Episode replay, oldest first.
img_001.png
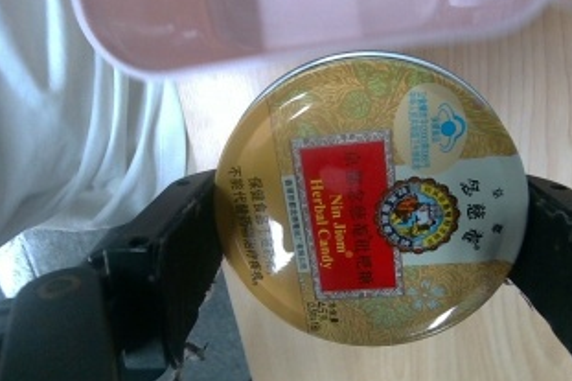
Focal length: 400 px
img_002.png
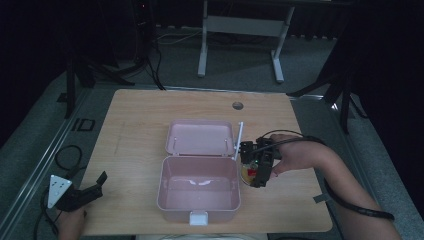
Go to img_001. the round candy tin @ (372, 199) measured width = 7 cm.
